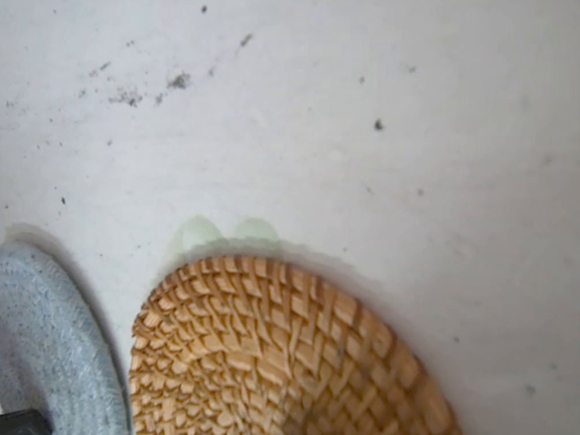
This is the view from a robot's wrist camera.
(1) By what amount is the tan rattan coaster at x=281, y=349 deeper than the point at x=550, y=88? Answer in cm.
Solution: The tan rattan coaster at x=281, y=349 sits deeper in the scene than the point at x=550, y=88, by 2.8 centimeters.
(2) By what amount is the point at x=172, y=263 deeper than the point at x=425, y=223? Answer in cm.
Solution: The point at x=172, y=263 sits deeper in the scene than the point at x=425, y=223, by 3.9 centimeters.
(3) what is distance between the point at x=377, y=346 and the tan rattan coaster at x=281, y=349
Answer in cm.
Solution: A straight line from the point at x=377, y=346 to the tan rattan coaster at x=281, y=349 would be 2.4 centimeters long.
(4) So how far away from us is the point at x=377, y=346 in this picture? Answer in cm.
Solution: The camera sees the point at x=377, y=346 at a depth of 7.9 centimeters.
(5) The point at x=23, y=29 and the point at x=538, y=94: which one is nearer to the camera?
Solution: Out of the point at x=23, y=29 and the point at x=538, y=94, closest to the camera is the point at x=538, y=94.
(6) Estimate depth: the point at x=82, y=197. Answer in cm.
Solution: The z-distance from the camera to the point at x=82, y=197 is 13.1 centimeters.
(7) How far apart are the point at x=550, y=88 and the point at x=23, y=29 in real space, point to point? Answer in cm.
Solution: The Euclidean distance from the point at x=550, y=88 to the point at x=23, y=29 measures 15.5 centimeters.
